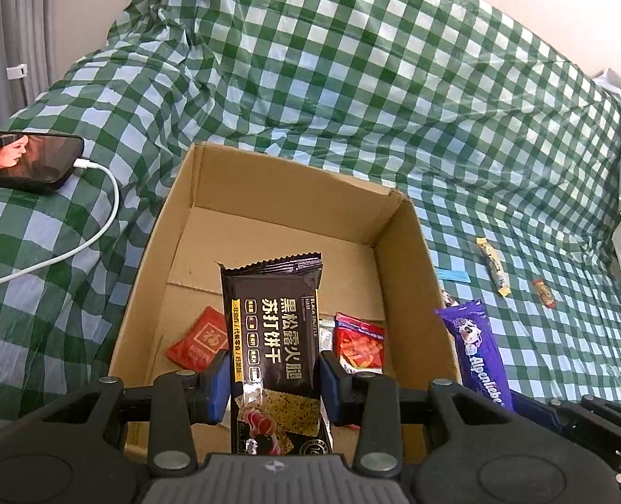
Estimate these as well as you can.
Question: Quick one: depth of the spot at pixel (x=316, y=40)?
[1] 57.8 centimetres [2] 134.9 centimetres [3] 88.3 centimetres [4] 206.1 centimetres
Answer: [1] 57.8 centimetres

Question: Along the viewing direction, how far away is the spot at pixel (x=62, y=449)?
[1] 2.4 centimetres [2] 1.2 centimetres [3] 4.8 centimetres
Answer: [3] 4.8 centimetres

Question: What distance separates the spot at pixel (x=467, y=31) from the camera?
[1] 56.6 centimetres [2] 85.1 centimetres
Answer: [1] 56.6 centimetres

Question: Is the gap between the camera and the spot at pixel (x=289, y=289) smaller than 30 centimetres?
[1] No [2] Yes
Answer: [2] Yes

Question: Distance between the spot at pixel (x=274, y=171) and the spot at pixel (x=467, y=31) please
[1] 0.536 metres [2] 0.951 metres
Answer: [1] 0.536 metres

